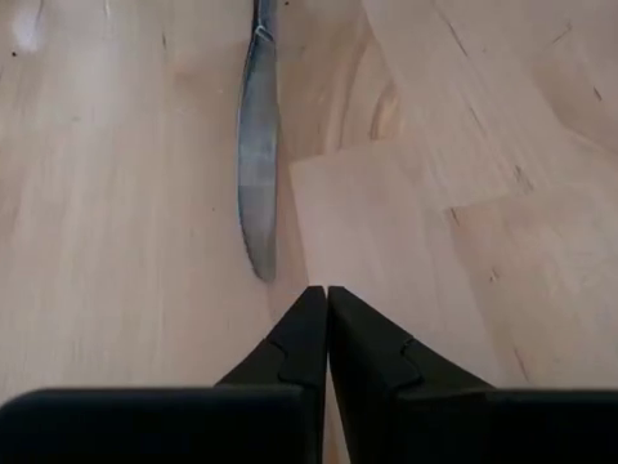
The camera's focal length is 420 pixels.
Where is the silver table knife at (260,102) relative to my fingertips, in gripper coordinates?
Left by 0.022 m; up by 0.048 m; forward by 0.092 m
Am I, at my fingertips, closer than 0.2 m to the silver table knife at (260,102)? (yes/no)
Yes
